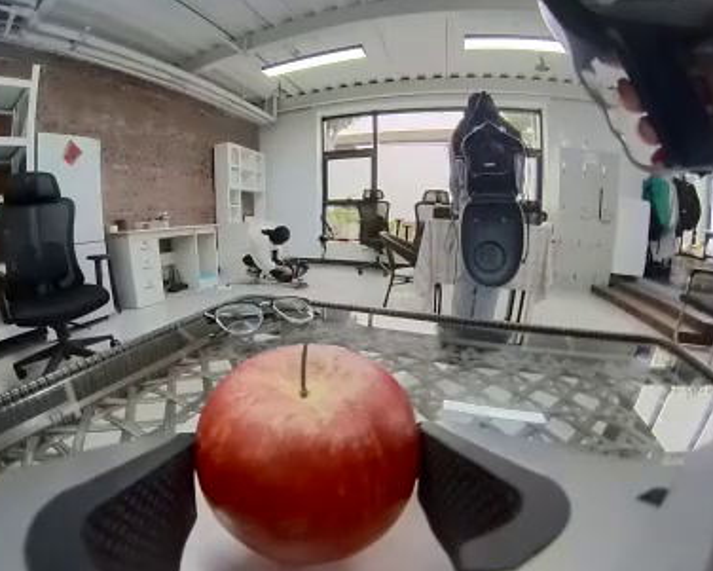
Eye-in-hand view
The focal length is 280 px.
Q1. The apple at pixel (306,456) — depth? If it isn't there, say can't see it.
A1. Depth: 0.09 meters.

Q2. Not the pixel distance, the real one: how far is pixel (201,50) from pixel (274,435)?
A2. My estimate is 3.62 meters.

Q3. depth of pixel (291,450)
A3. Roughly 0.09 meters from the viewpoint.

